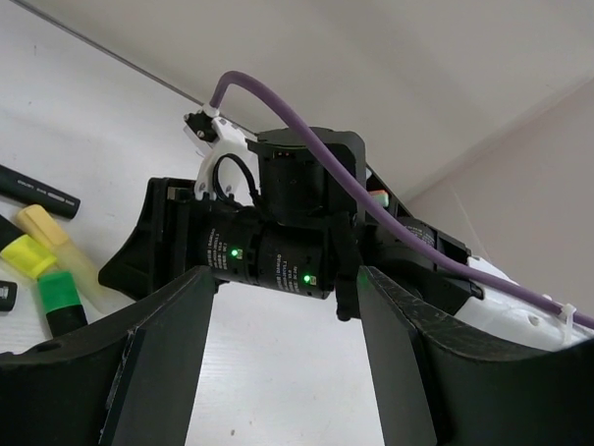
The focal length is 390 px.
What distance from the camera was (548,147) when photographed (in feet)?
2.650

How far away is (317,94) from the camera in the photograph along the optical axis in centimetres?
69.9

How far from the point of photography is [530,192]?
81.4 centimetres

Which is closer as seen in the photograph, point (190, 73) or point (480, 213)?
point (190, 73)

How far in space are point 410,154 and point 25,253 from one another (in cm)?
76.6

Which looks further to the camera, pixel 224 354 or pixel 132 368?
pixel 224 354

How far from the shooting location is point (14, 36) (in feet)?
1.442

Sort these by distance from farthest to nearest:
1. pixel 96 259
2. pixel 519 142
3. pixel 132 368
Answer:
pixel 519 142 → pixel 96 259 → pixel 132 368

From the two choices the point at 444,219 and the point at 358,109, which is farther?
the point at 444,219

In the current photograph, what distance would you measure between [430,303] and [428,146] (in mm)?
696

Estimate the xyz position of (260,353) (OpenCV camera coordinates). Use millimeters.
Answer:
(-42, 150, 440)

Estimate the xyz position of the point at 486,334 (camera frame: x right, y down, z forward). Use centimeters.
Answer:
(4.0, 2.4, 8.1)

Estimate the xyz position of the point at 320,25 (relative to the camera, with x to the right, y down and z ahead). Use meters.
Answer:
(0.036, -0.302, 0.590)

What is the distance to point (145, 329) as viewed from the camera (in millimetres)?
85

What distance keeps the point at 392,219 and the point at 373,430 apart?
40.0 centimetres

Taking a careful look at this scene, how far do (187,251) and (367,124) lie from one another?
587 mm

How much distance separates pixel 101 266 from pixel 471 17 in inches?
25.61

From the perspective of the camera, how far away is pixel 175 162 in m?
0.514

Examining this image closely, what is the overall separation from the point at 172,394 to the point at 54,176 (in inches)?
14.05

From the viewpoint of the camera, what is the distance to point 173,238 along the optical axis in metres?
0.294

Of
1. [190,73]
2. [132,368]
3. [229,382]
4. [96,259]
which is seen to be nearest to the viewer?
[132,368]

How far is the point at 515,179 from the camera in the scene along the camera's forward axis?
2.767ft

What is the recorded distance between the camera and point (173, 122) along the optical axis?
55.7 cm
